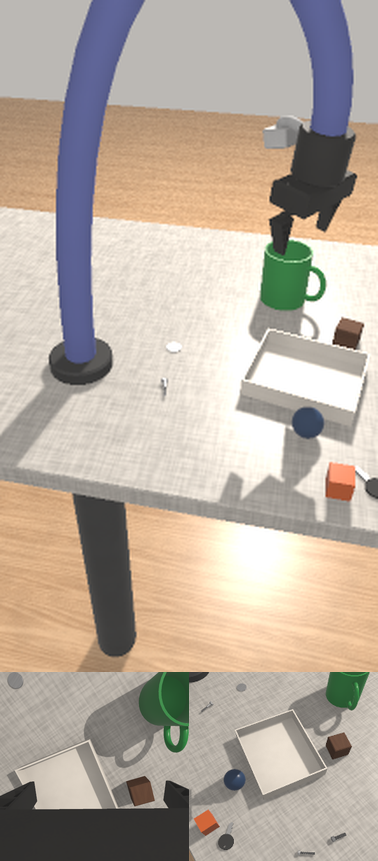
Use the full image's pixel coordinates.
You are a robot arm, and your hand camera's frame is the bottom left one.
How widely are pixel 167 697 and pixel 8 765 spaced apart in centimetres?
28.8

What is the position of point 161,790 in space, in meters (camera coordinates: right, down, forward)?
(0.123, 0.044, 0.306)

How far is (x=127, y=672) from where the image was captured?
26.1 centimetres

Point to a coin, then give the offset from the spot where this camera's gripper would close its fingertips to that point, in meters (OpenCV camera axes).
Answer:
[15,680], offset (-0.125, -0.150, 0.145)

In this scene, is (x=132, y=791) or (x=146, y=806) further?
(x=146, y=806)

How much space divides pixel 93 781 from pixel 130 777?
0.067 m

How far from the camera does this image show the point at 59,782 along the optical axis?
303mm

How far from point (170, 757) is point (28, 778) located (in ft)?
0.824

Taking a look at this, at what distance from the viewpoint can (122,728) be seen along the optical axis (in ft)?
0.924

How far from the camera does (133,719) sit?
10.95 inches

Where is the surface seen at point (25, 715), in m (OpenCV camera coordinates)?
(-0.112, -0.083, 0.280)

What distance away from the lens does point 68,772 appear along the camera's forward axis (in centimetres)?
29.9

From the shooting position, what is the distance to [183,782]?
302 millimetres

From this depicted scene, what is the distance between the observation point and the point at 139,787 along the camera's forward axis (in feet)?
0.882

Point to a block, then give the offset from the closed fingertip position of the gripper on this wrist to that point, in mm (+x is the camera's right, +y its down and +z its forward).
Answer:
[140,791], offset (70, 22, 149)

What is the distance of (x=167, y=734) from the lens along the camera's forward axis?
0.256 m

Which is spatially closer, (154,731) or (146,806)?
(154,731)

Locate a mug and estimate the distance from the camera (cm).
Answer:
(182,701), 26.6 cm

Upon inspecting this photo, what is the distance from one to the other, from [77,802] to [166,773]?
0.170m

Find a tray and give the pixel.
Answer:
(69, 780)
